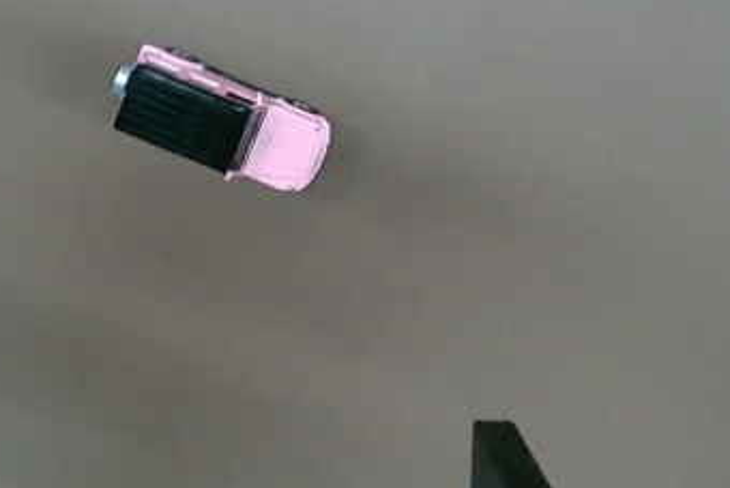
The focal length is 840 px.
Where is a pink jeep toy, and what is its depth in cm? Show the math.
Position in the image: (205, 115)
Edge pixels: (115, 75), (320, 163)
Span in pixels = √((320 - 115)² + (163 - 75)²) = 223 px
Real span ≈ 13.0 cm
Depth = focal length × real span / span in pixels = 840 × 13.0 / 223 = 49.0 cm
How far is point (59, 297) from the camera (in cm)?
55.5
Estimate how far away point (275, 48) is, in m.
0.515
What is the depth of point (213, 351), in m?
0.558
